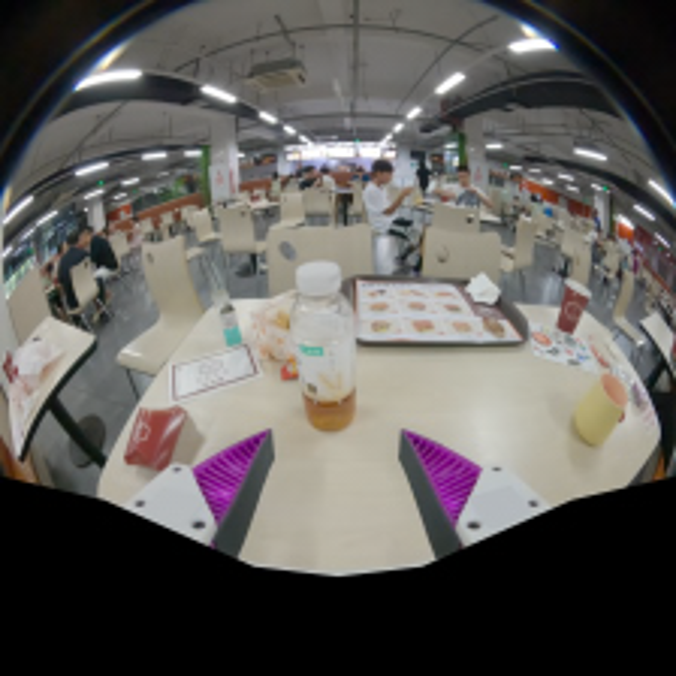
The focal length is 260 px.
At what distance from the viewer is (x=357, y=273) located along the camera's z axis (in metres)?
0.838

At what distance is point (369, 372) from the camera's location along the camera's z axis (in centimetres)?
42.2

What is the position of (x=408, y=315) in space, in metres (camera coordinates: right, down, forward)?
(0.149, -0.046, 0.543)

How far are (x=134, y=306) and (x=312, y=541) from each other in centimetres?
366.0

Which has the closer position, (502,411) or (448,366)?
(502,411)

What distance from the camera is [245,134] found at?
5575mm

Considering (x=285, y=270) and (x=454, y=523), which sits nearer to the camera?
(x=454, y=523)

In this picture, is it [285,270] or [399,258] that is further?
[399,258]

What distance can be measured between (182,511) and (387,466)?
0.863ft

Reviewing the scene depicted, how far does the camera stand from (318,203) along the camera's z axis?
3.466m

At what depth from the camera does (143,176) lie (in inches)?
182.07

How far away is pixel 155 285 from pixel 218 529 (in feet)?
4.627

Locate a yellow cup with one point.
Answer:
[599, 414]

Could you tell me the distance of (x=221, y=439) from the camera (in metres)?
0.316

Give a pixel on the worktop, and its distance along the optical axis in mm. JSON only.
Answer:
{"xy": [363, 484], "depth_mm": 264}

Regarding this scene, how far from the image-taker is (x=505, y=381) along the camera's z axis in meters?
0.377

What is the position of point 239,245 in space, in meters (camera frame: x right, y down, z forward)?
(-0.819, -0.758, 1.999)

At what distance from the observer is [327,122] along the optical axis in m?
5.590

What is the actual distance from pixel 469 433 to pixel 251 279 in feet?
10.022
